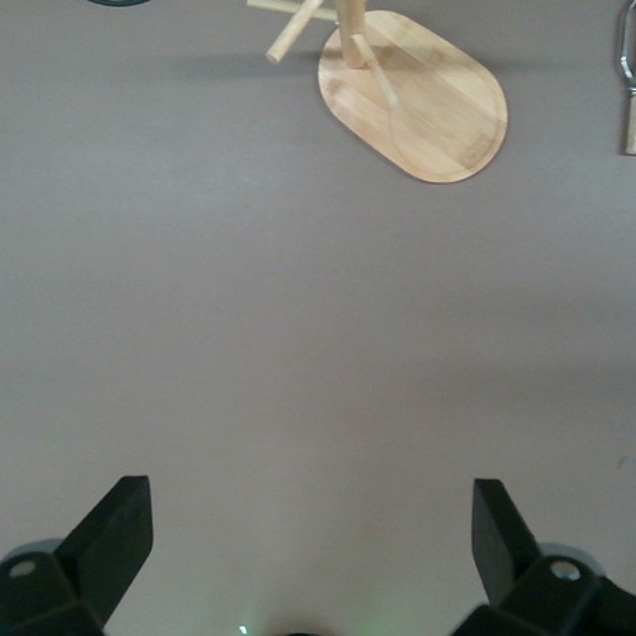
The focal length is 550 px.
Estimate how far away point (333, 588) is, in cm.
68.8
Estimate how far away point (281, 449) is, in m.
0.664
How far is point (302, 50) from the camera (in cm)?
60.0
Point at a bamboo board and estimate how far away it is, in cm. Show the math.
Pixel: (443, 131)
Endpoints: (375, 148), (450, 43)
Size in pixels = √((450 - 375)² + (148 - 43)²) = 129 px
Actual size ≈ 13.5 cm
Depth = focal length × actual size / size in pixels = 550 × 13.5 / 129 = 57.6 cm
